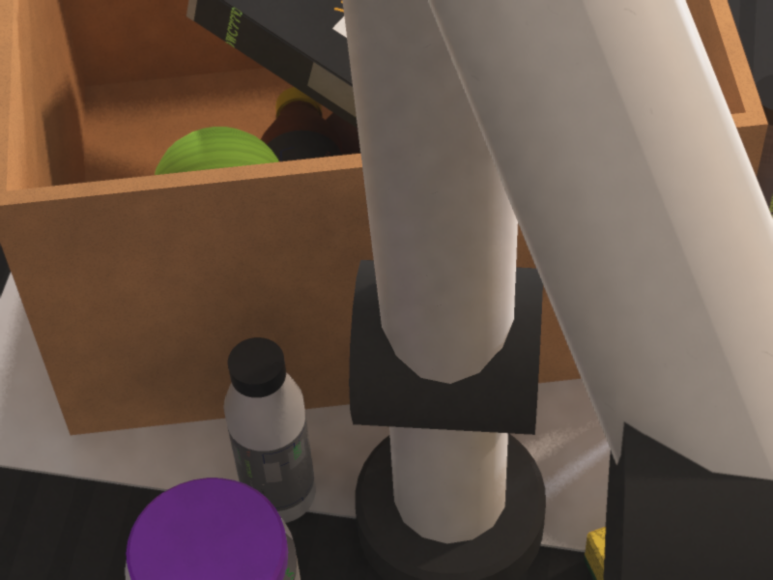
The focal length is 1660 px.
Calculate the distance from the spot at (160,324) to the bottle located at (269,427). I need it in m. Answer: About 0.094 m
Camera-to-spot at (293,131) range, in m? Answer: About 1.012 m
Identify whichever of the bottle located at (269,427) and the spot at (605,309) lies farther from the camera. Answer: The bottle located at (269,427)
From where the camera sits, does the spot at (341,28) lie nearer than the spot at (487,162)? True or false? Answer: False
